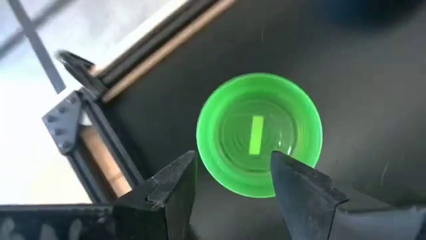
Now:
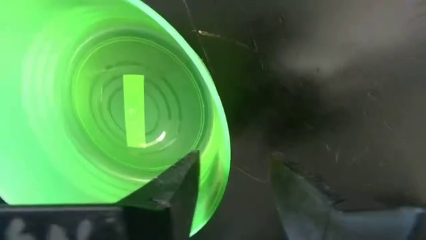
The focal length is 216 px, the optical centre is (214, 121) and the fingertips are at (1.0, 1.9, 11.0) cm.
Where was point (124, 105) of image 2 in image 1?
[251, 131]
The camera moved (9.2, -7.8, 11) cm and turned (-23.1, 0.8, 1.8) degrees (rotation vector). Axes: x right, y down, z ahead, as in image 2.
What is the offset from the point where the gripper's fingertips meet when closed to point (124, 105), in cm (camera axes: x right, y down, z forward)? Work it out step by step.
Same point in image 1: (251, 131)
Lens distortion: small
Without the rotation = (251, 131) rotated by (23.1, -0.8, -1.8) degrees = (249, 39)
Parallax in x = 249 - 124 = 125 px
Pixels from centre = 249 - 214 = 35 px
Depth = (focal length * move right - pixels from centre * move ahead) / parallax = (216 * 9.2 - 35 * 11) / 125 = (1987.2 - 385) / 125 = 1602.2 / 125 = 12.8 cm
Right of the camera = (x - centre x) * depth / focal length = (124 - 214) * 12.8 / 216 = -5.3 cm
Down from the camera = (y - centre y) * depth / focal length = (105 - 121) * 12.8 / 216 = -0.9 cm
From the fingertips = (right, down, depth) - fingertips = (-5.3, -0.9, 12.8) - (1.0, 1.9, 11.0) = (-6.3, -2.8, 1.8) cm
Between the fingers? no
